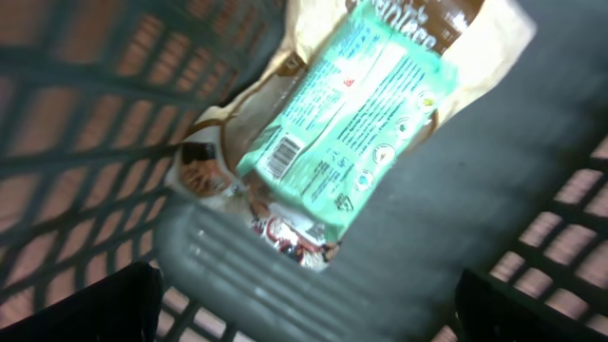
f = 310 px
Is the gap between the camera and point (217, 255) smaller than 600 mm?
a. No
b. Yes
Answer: b
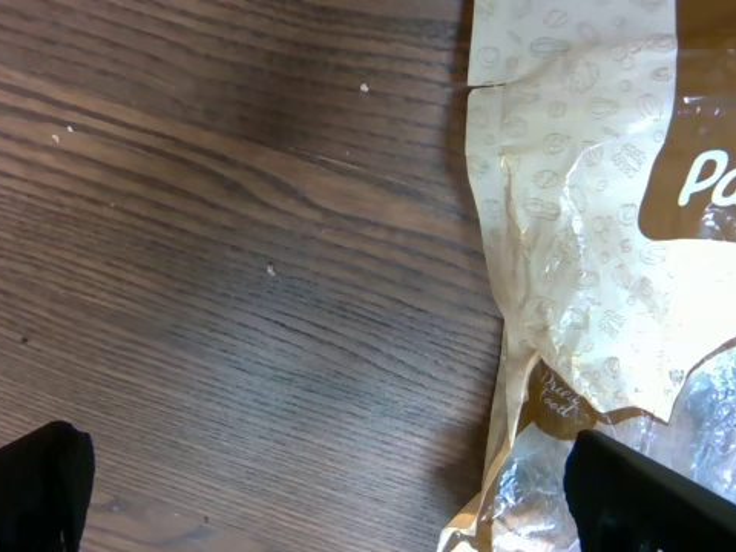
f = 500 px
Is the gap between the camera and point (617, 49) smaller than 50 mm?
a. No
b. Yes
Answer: a
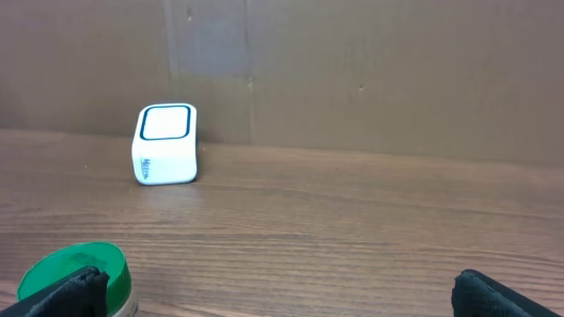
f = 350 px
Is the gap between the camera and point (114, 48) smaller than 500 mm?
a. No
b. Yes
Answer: a
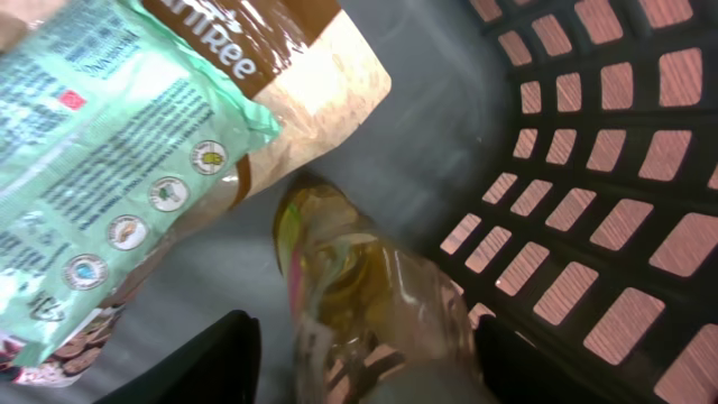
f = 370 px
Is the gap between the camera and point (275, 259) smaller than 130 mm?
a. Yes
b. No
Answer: b
